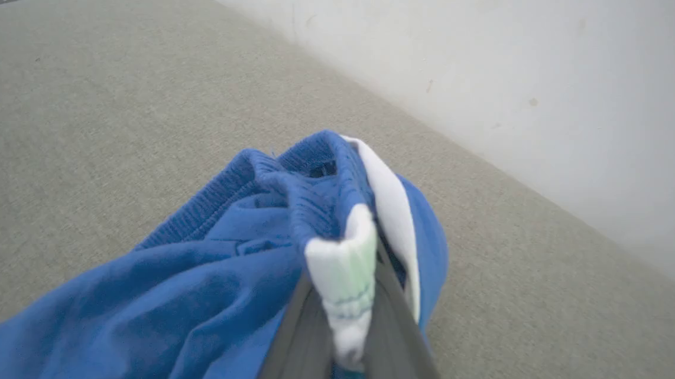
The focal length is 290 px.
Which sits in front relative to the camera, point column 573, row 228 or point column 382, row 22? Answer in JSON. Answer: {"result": "point column 573, row 228"}
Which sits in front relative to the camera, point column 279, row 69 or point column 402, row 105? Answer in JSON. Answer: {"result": "point column 279, row 69"}
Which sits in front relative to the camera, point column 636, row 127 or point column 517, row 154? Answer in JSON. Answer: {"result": "point column 636, row 127"}
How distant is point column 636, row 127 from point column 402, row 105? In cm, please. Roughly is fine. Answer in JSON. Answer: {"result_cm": 29}
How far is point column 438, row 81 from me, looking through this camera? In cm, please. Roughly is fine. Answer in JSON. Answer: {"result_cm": 41}
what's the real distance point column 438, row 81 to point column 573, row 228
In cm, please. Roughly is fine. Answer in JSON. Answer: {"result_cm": 26}
